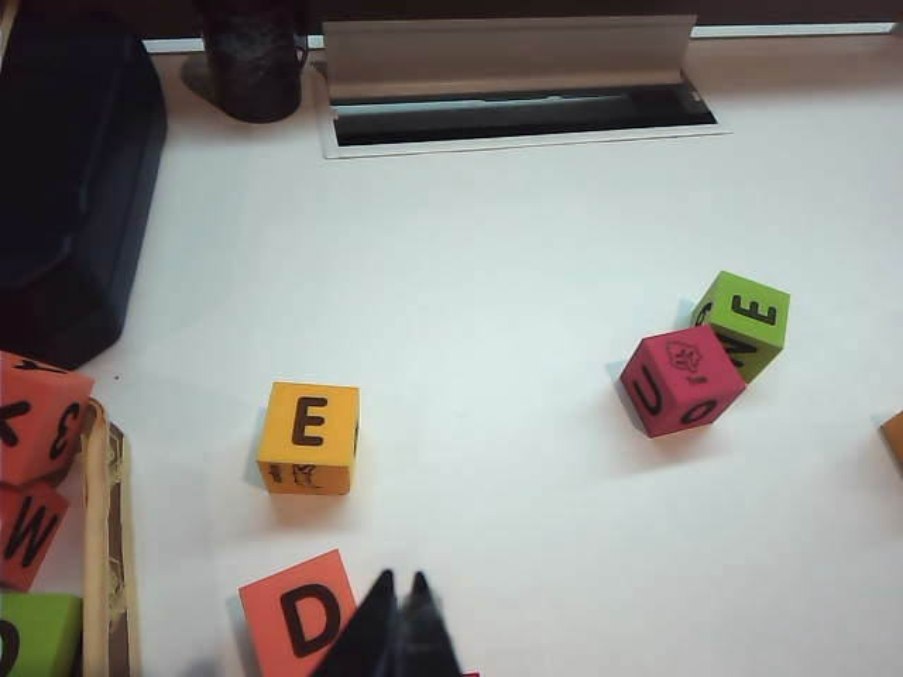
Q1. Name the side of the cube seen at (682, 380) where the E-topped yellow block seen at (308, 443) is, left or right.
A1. Left.

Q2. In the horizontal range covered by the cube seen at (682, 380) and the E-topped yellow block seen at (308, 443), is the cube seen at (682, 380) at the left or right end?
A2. Right.

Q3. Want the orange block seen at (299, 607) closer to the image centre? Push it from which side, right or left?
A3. Left.

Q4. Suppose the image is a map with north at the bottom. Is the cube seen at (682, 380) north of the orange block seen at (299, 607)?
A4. No.

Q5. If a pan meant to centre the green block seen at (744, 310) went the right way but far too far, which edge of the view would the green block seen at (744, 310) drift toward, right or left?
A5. Left.

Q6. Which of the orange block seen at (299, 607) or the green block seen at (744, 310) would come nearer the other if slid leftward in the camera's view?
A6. The green block.

